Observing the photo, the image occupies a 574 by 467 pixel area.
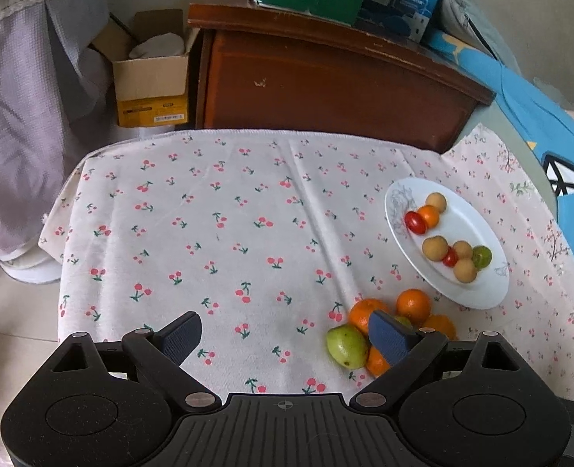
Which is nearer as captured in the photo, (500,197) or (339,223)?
(339,223)

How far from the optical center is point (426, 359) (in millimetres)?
76

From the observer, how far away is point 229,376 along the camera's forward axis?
0.595 ft

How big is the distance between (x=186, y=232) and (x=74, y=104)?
316mm

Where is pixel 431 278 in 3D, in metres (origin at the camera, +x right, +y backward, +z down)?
(0.147, -0.267, 0.044)

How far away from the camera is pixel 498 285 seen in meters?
0.291

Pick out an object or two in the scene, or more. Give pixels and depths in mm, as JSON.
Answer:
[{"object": "green oval fruit", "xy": [346, 346], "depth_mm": 196}, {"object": "counter", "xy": [227, 217], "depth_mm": 274}, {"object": "white oval ceramic plate", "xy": [477, 225], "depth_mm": 362}, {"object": "open cardboard box", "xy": [151, 78], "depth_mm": 383}, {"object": "dark brown wooden cabinet", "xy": [325, 80], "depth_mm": 340}]

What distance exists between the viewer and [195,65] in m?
0.410

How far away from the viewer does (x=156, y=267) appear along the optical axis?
22.0 centimetres

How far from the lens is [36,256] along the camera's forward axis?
0.422m

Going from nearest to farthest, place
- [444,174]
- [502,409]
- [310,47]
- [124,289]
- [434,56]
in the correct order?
1. [502,409]
2. [124,289]
3. [310,47]
4. [434,56]
5. [444,174]

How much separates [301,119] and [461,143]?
0.306 metres

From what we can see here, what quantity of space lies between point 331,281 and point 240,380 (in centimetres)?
11.8

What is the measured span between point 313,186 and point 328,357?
0.192 metres

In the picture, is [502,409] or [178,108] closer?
[502,409]

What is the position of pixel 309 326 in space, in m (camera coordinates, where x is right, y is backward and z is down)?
(0.018, -0.222, 0.073)

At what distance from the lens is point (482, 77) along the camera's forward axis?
0.395 metres

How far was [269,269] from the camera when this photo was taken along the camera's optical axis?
0.248 metres
